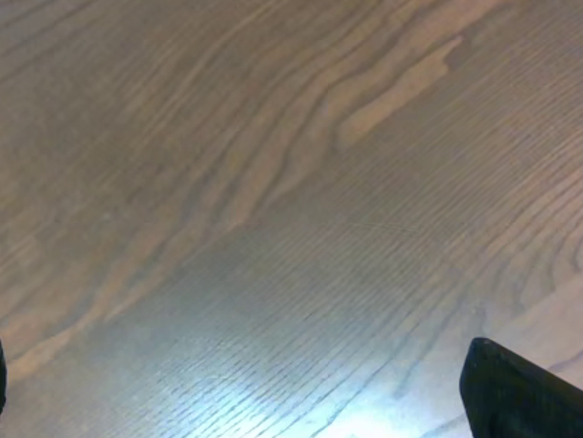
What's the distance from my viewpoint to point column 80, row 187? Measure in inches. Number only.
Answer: 13.3
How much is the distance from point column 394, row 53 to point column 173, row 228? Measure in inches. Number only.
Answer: 8.4
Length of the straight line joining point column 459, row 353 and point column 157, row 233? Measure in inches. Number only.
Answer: 9.9
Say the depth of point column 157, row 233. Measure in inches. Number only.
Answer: 13.7
